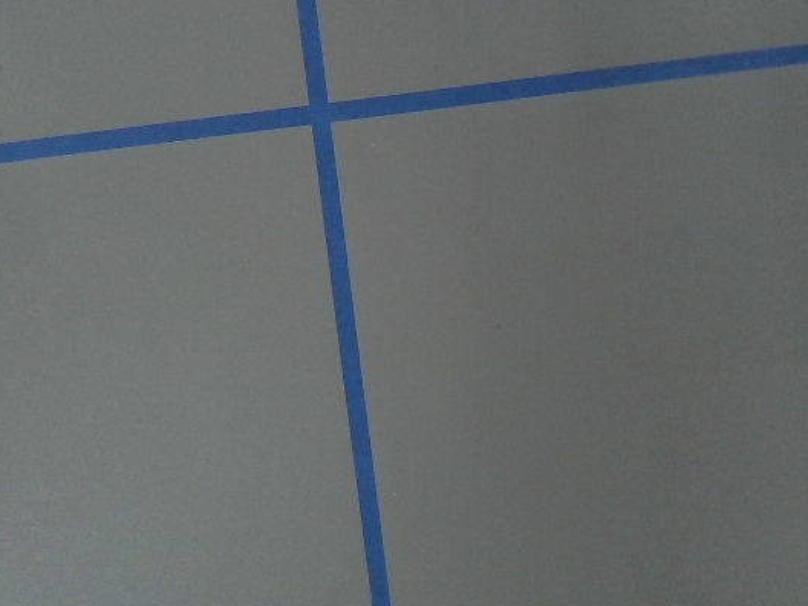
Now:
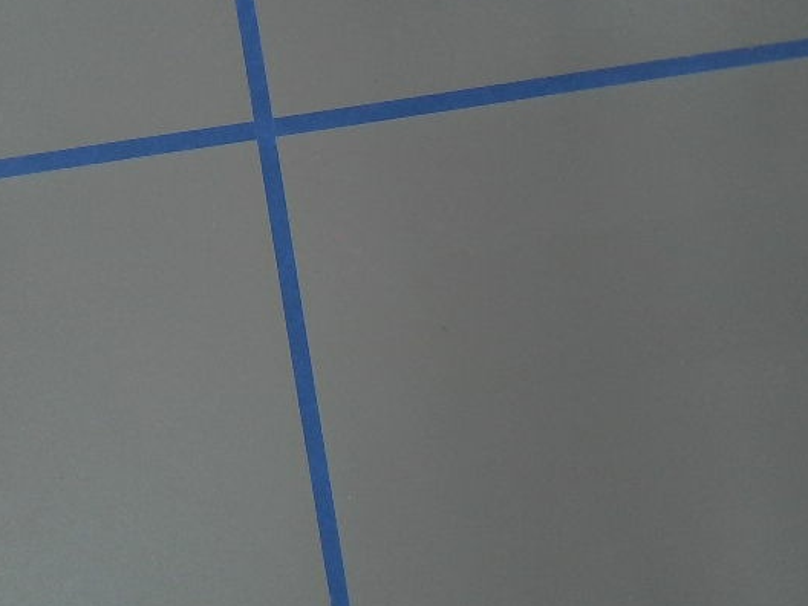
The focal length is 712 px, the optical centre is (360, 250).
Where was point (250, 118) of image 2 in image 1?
[305, 102]
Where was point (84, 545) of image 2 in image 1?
[124, 533]
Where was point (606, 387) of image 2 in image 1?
[664, 392]
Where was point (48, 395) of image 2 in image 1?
[91, 380]
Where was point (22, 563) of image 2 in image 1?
[60, 549]
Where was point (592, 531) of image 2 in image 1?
[644, 540]
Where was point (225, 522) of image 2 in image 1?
[267, 515]
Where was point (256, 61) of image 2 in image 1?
[313, 43]
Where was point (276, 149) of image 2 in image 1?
[330, 134]
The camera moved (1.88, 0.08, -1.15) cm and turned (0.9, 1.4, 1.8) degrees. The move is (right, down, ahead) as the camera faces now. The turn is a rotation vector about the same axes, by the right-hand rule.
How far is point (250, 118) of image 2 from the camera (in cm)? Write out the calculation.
Match in image 1: (305, 102)
Lens distortion: small
Without the rotation = (305, 102) rotated by (-0.9, -1.4, -1.8) degrees = (283, 115)
Shift in x = 283 − 250 = 33 px
Pixels from centre = 283 − 360 = -77 px
Depth = (focal length × move right − pixels from centre × move ahead) ÷ shift = (712 × 1.88 − (-77) × (-1.15)) ÷ 33 = (1338.56 − 88.55) ÷ 33 = 1250.01 ÷ 33 = 37.9 cm
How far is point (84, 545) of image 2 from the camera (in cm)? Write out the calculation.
Match in image 1: (124, 533)
Lens distortion: small
Without the rotation = (124, 533) rotated by (-0.9, -1.4, -1.8) degrees = (112, 556)
Shift in x = 112 − 84 = 28 px
Pixels from centre = 112 − 360 = -248 px
Depth = (focal length × move right − pixels from centre × move ahead) ÷ shift = (712 × 1.88 − (-248) × (-1.15)) ÷ 28 = (1338.56 − 285.2) ÷ 28 = 1053.36 ÷ 28 = 37.6 cm
